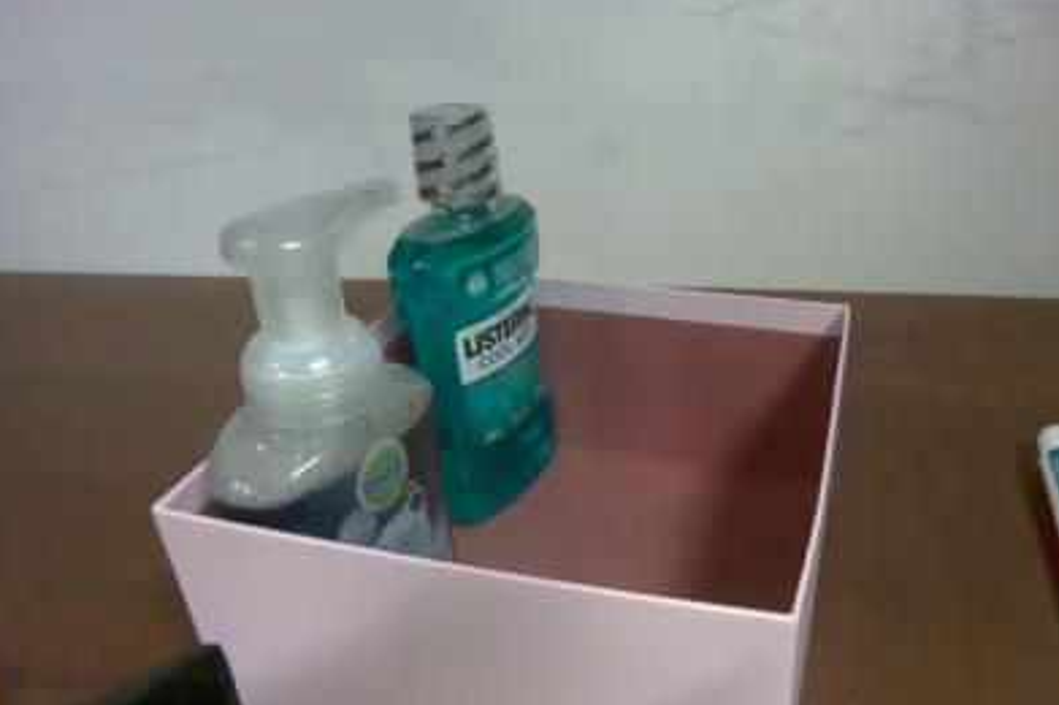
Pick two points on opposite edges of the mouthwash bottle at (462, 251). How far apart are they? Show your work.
Actual span ≈ 17.9 cm
Edges: (448, 104), (488, 520)
Span in pixels = sqrt((488 - 448)^2 + (520 - 104)^2) = 418 px
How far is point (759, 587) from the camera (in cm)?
36.0
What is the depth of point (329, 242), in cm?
25.6
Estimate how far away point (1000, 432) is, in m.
0.462
